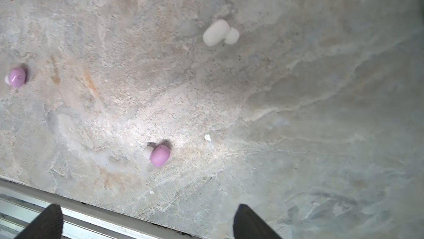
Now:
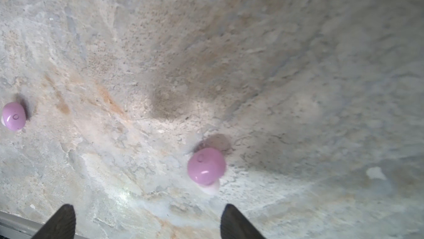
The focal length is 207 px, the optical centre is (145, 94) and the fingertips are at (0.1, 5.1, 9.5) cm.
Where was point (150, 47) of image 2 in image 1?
[120, 55]
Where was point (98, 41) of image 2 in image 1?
[92, 45]
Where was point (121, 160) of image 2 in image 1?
[85, 121]
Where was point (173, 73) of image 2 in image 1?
[128, 71]
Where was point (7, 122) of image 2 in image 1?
[11, 80]
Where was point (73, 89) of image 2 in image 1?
[67, 69]
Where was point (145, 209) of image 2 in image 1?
[92, 160]
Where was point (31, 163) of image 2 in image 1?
[12, 118]
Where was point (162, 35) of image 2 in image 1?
[127, 51]
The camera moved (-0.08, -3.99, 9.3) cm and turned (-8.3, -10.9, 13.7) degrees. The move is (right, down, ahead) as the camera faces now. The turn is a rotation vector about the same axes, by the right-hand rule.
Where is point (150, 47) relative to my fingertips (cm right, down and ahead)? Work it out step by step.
Match in image 1: (120, 55)
Lens distortion: small, but non-square pixels can throw off triangulation
Depth: about 10.6 cm
Right of the camera: about 0.2 cm
Down from the camera: about -2.2 cm
Offset = (right, down, depth) - fingertips = (0.2, -2.2, 10.6) - (0.1, 5.1, 9.5) = (0.1, -7.3, 1.1) cm
Between the fingers? no
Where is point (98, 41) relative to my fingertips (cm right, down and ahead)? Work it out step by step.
Match in image 1: (92, 45)
Lens distortion: small, but non-square pixels can throw off triangulation
Depth: about 11.7 cm
Right of the camera: about -2.7 cm
Down from the camera: about -2.8 cm
Offset = (right, down, depth) - fingertips = (-2.7, -2.8, 11.7) - (0.1, 5.1, 9.5) = (-2.8, -7.9, 2.2) cm
Between the fingers? no
